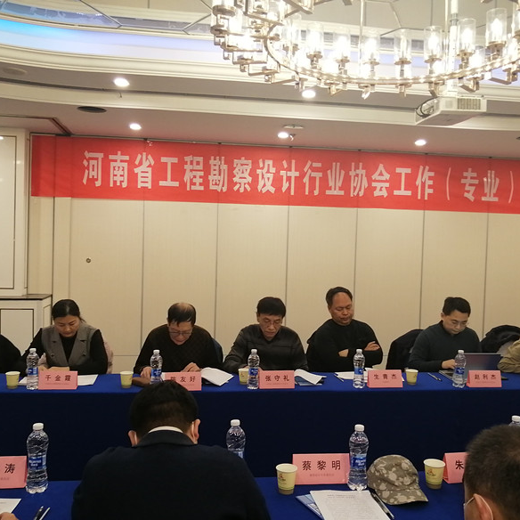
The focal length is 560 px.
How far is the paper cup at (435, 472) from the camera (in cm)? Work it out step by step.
Edge pixels: (434, 458), (434, 489)
Physical span: about 11.0 cm
Span in the image = 489 - 458 = 31 px
Depth = focal length * physical span / span in the image = 560 * 11.0 / 31 = 198.7 cm
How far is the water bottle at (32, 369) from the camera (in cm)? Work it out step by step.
Edge pixels: (33, 348), (32, 390)
Physical span: about 24.3 cm
Span in the image = sqrt((33 - 32)^2 + (390 - 348)^2) = 42 px
Depth = focal length * physical span / span in the image = 560 * 24.3 / 42 = 324.0 cm
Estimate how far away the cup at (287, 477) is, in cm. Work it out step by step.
Edge pixels: (286, 463), (286, 495)
Physical span: about 10.7 cm
Span in the image = 495 - 463 = 32 px
Depth = focal length * physical span / span in the image = 560 * 10.7 / 32 = 187.2 cm
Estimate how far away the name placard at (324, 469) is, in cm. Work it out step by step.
Edge pixels: (292, 463), (349, 463)
Physical span: about 20.5 cm
Span in the image = 349 - 292 = 57 px
Depth = focal length * physical span / span in the image = 560 * 20.5 / 57 = 201.4 cm
